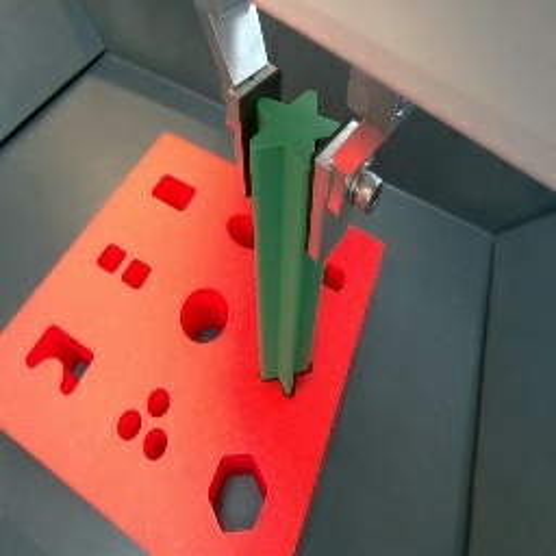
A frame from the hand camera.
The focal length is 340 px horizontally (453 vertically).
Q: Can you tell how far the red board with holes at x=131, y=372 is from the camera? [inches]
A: 9.1 inches from the camera.
